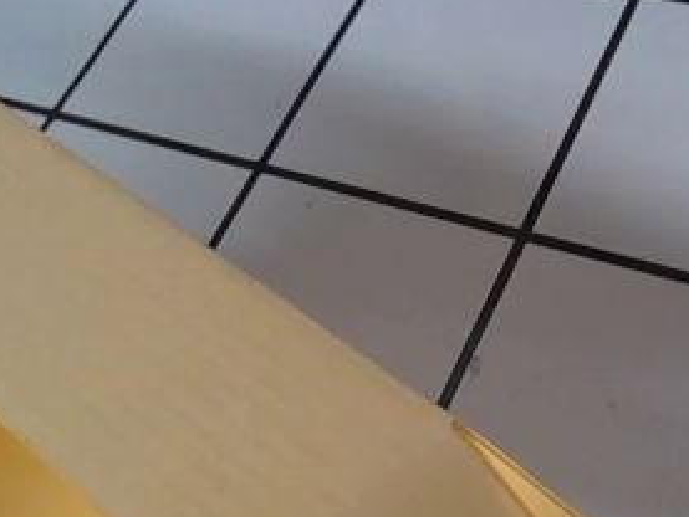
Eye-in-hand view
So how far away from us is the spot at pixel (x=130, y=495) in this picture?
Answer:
about 0.12 m
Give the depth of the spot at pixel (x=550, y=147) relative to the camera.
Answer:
about 0.31 m
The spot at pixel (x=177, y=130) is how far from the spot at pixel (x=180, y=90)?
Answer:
about 0.02 m
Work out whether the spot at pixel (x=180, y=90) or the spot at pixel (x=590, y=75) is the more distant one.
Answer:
the spot at pixel (x=180, y=90)
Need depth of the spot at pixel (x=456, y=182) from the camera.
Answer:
about 0.31 m
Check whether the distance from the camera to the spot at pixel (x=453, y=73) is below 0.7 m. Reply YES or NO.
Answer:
YES
